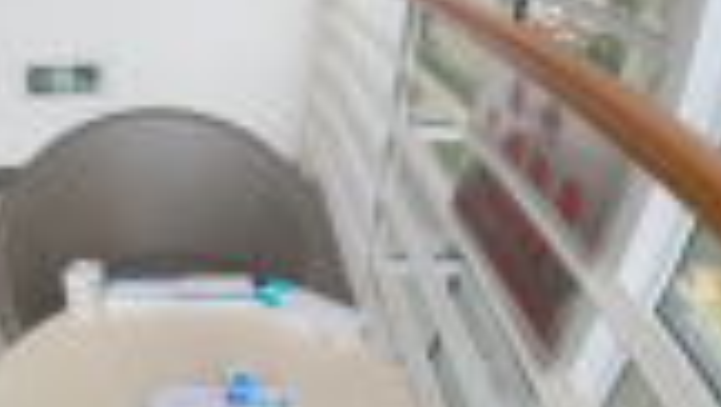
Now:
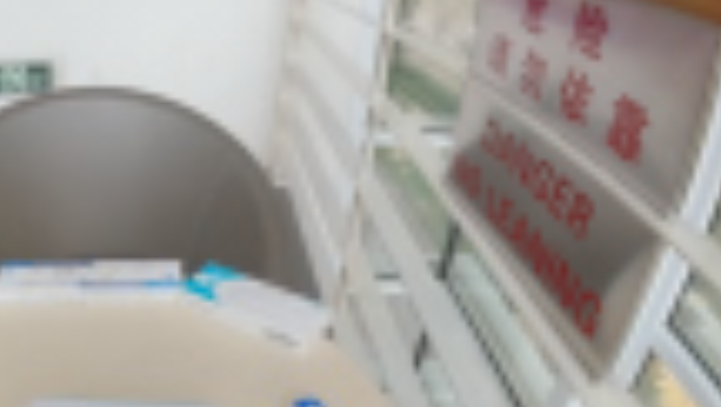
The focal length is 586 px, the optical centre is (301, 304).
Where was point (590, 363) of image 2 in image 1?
[542, 361]
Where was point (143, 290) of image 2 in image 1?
[225, 300]
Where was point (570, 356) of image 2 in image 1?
[529, 355]
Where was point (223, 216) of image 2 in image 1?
[270, 222]
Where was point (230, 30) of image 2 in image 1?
[264, 35]
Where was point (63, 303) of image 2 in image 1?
[164, 311]
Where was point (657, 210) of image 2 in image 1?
[584, 263]
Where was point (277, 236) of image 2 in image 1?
[315, 239]
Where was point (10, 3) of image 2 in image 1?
[56, 10]
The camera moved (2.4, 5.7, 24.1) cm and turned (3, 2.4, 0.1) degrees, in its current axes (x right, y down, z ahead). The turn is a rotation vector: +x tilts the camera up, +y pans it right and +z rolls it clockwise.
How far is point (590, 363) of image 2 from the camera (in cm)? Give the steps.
Match in image 1: (542, 361)
Lens distortion: too large to triangulate
Depth by eye ≈ 47.0 cm
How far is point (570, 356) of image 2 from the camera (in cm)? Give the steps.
Match in image 1: (529, 355)
Lens distortion: too large to triangulate
Depth by eye ≈ 49.0 cm
